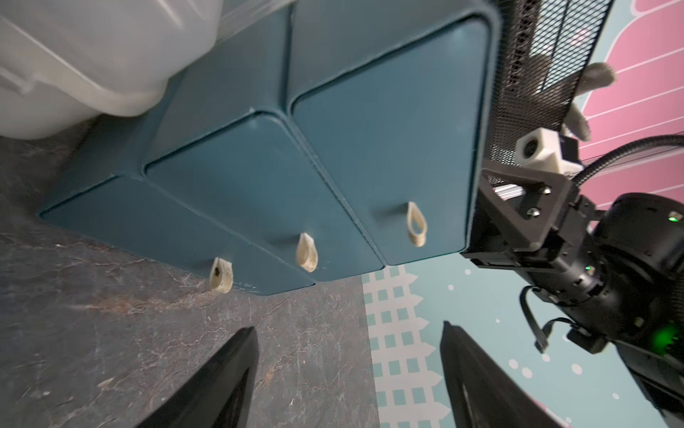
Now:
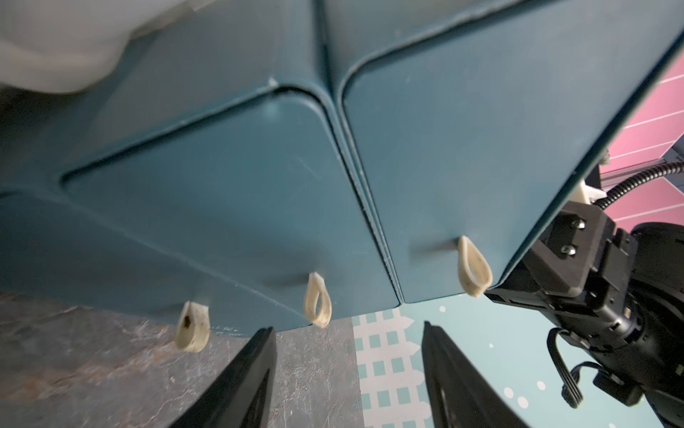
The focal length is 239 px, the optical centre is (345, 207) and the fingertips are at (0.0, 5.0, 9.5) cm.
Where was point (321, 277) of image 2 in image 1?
[309, 236]
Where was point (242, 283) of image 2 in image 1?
[253, 241]
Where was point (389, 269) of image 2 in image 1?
[361, 231]
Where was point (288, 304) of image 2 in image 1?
[288, 260]
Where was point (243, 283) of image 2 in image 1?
[254, 241]
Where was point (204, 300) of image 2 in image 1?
[228, 257]
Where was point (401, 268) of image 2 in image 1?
[371, 229]
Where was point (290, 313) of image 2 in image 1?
[292, 270]
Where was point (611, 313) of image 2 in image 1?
[564, 264]
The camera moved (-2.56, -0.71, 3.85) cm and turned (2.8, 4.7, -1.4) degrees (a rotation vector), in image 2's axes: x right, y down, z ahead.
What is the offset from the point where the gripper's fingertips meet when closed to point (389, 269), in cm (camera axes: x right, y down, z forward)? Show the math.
Match in image 1: (361, 231)
Lens distortion: small
With the camera's turn undone = (361, 231) rotated by (-2.8, -4.7, 1.4) degrees = (341, 243)
Disparity in x = 341 - 389 = -48 px
Pixels from centre = 341 - 345 = -4 px
Depth = (focal length · move right - pixels from centre · move ahead) / disparity = (239 · (-2.56) - (-4) · 3.85) / (-48) = (-611.84 - (-15.4)) / (-48) = -596.44 / (-48) = 12.4 cm
Right of the camera ≈ 2.3 cm
Down from the camera ≈ 3.0 cm
From the fingertips = (right, down, depth) - fingertips = (2.3, 3.0, 12.4) - (0.0, 5.0, 9.5) = (2.3, -2.0, 2.9) cm
If I closed now, would that point be between the fingertips? no
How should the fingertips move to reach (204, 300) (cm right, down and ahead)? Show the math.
Match in image 1: (228, 257)
Lens distortion: small
With the camera's turn undone = (228, 257) rotated by (-2.8, -4.7, 1.4) degrees = (200, 269)
Disparity in y = 269 - 300 = -31 px
Pixels from centre = 269 - 207 = 62 px
Depth = (focal length · move down - pixels from centre · move ahead) / disparity = (239 · (-0.71) - 62 · 3.85) / (-31) = (-169.69 - 238.7) / (-31) = -408.39 / (-31) = 13.2 cm
Right of the camera ≈ -7.8 cm
Down from the camera ≈ 4.8 cm
From the fingertips = (right, down, depth) - fingertips = (-7.8, 4.8, 13.2) - (0.0, 5.0, 9.5) = (-7.8, -0.2, 3.7) cm
If I closed now, would that point be between the fingertips? no
